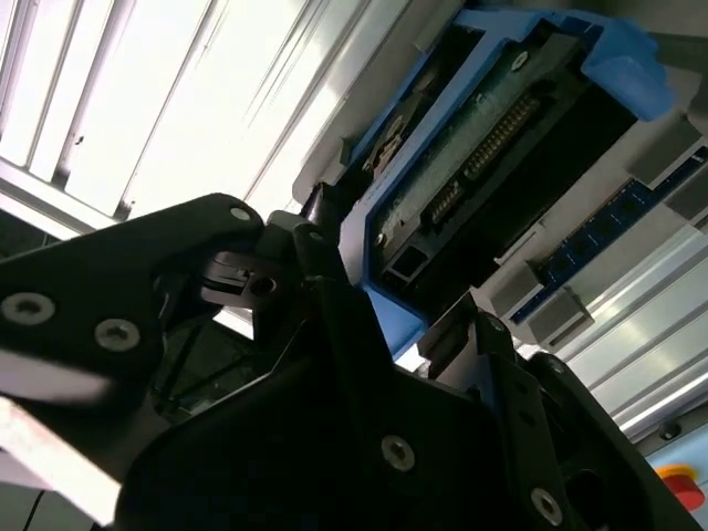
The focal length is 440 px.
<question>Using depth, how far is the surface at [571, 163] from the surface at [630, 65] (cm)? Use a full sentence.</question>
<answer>The direct distance between the surface at [571, 163] and the surface at [630, 65] works out to 2.3 cm.</answer>
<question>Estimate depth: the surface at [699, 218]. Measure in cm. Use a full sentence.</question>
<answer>From the viewpoint of this photo, the surface at [699, 218] is 23.7 cm away.</answer>
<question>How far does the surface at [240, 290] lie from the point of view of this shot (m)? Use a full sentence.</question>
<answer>From where the picture was taken, the surface at [240, 290] is about 0.102 m away.</answer>
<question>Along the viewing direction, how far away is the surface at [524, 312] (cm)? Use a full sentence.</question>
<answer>From the viewpoint of this photo, the surface at [524, 312] is 27.1 cm away.</answer>
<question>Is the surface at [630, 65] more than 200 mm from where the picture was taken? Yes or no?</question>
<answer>no</answer>
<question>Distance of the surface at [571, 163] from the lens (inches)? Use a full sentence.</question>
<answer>The range from the camera to the surface at [571, 163] is 3.8 in.</answer>
